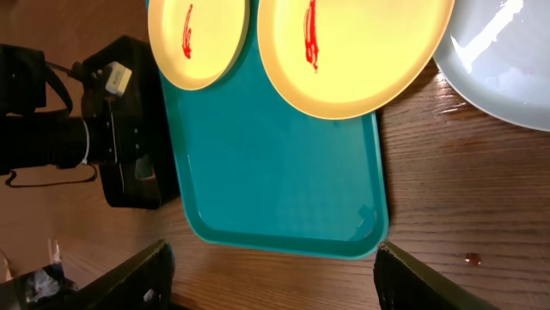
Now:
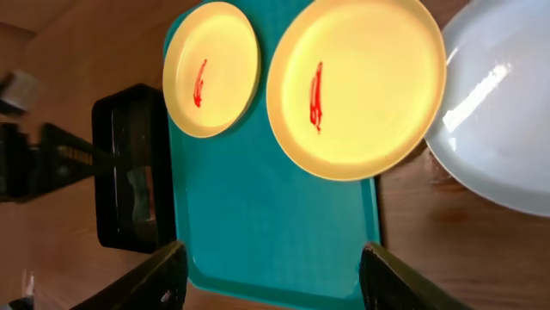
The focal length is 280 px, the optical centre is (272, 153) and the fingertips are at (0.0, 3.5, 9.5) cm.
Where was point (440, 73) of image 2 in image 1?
out of view
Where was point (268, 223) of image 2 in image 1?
[269, 172]
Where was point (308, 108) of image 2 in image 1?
[304, 44]
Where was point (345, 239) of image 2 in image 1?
[348, 183]
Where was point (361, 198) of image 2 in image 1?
[363, 136]
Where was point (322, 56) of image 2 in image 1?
out of view
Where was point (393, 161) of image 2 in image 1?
[395, 92]
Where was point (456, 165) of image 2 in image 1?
[472, 89]
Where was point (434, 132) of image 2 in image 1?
[445, 53]
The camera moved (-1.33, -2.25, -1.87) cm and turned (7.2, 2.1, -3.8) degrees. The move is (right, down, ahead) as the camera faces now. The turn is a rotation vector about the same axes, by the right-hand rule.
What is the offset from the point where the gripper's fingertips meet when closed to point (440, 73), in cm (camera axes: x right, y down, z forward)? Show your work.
In image 1: out of view, so can't triangulate
Depth ≈ 23.0 cm
Right of the camera ≈ 14.0 cm
Down from the camera ≈ -6.6 cm
Offset = (right, down, depth) − fingertips = (14.0, -6.6, 23.0) − (0.0, 3.5, 9.5) = (14.0, -10.1, 13.5) cm
Between the fingers? no
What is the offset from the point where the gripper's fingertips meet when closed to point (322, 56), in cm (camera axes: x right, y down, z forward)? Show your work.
In image 1: out of view, so can't triangulate
Depth ≈ 30.4 cm
Right of the camera = (x − centre x) × depth / focal length = (322 − 272) × 30.4 / 280 = 5.4 cm
Down from the camera = (y − centre y) × depth / focal length = (56 − 153) × 30.4 / 280 = -10.5 cm
Offset = (right, down, depth) − fingertips = (5.4, -10.5, 30.4) − (0.0, 3.5, 9.5) = (5.4, -14.0, 20.9) cm
Between the fingers? no
